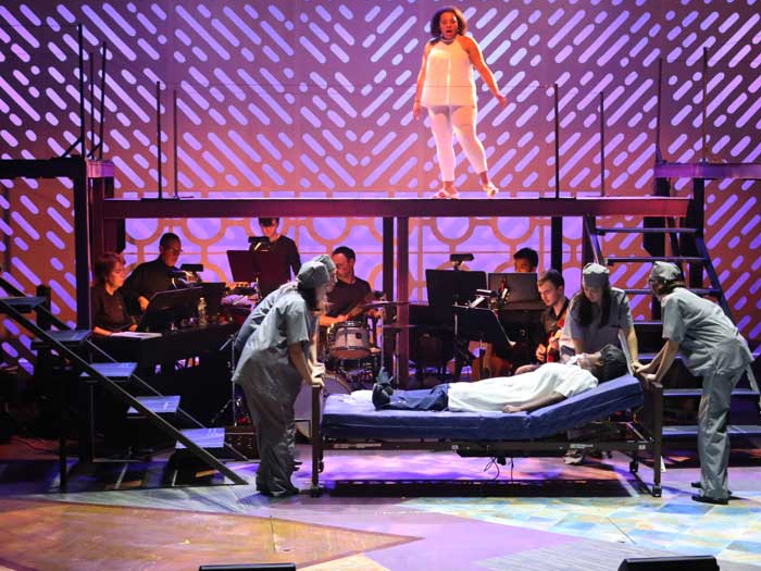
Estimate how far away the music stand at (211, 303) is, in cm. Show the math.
Edge pixels: (213, 282), (213, 318)
Real size ≈ 28.7 cm
Size in pixels = 318 − 282 = 36 px
Focal length ≈ 1090 px
Depth = focal length × real size ÷ size in pixels = 1090 × 28.7 ÷ 36 = 869.0 cm
